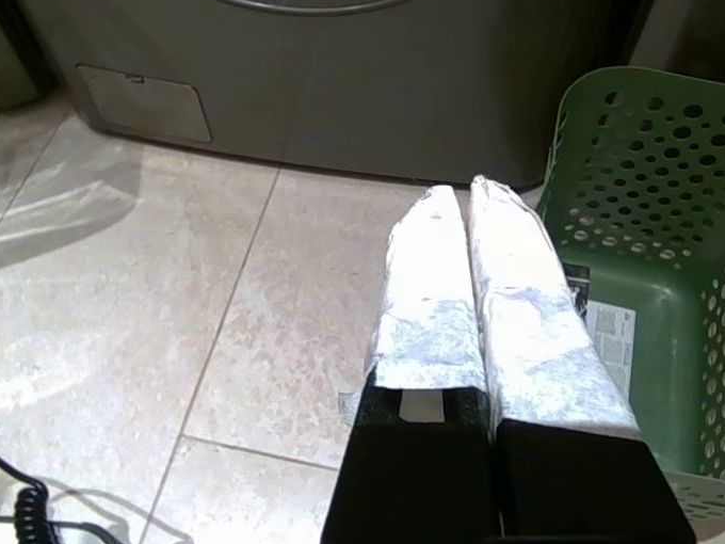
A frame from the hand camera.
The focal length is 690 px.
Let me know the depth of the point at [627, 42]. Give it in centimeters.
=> 69.9cm or so.
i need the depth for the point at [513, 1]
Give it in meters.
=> 0.667m or so.
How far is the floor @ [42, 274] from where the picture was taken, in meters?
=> That's 0.912m.
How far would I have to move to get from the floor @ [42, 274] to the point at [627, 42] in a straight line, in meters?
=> roughly 0.765m
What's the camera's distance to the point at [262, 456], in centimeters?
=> The depth is 79.4cm.
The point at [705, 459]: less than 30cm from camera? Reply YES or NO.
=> NO
